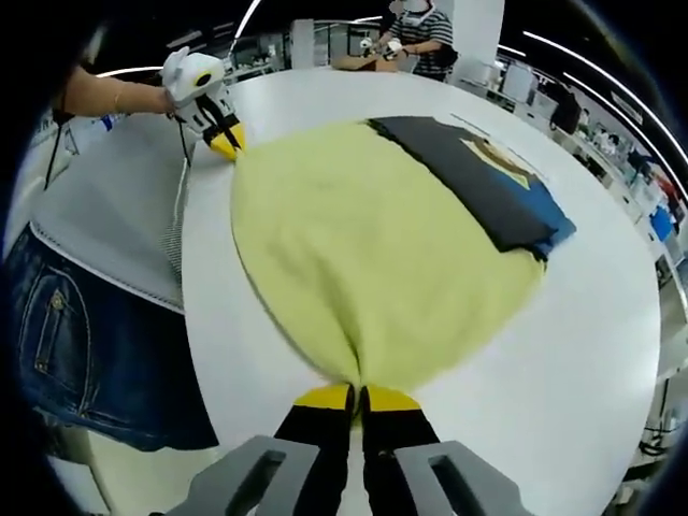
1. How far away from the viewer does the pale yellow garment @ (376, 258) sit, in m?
The depth is 0.160 metres.
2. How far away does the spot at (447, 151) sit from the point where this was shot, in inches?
Its depth is about 10.4 inches.
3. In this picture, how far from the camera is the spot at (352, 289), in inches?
Close to 5.6 inches.
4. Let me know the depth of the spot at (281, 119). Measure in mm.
335 millimetres or so.
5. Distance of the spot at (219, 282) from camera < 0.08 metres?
no
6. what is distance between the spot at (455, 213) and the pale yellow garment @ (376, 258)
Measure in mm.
Approximately 100 millimetres.
